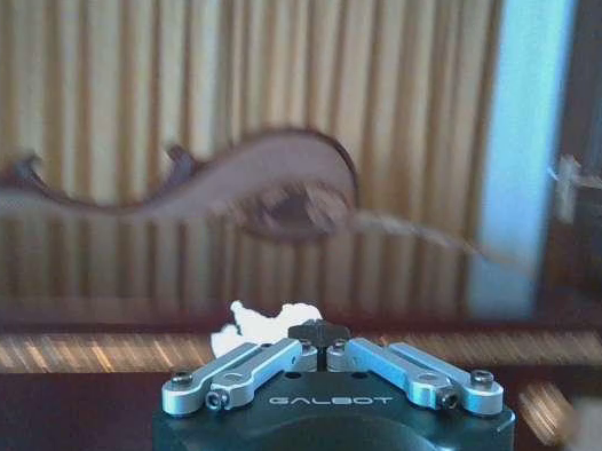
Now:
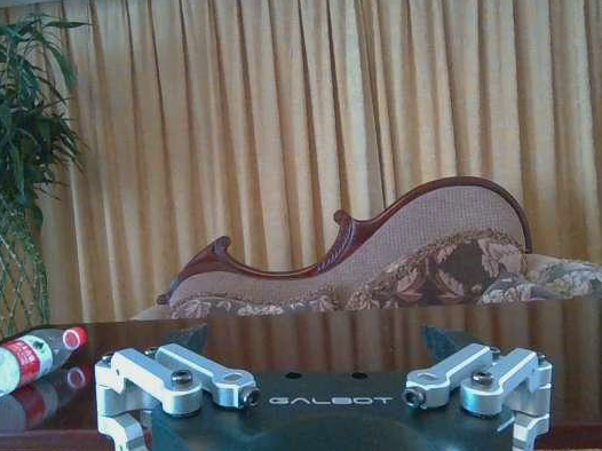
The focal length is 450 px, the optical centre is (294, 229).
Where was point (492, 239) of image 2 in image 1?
[321, 189]
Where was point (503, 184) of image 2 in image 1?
[342, 142]
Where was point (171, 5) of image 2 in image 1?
out of view
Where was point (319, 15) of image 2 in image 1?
out of view
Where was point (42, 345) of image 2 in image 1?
out of view
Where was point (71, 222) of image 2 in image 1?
out of view
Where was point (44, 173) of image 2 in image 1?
out of view
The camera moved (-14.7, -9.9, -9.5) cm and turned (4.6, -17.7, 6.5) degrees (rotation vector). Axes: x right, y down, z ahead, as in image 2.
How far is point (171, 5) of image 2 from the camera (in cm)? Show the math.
Match in image 1: out of view, so can't triangulate
Depth by eye ≈ 260.2 cm
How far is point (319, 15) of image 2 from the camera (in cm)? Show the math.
Match in image 1: out of view, so can't triangulate
Depth by eye ≈ 248.7 cm
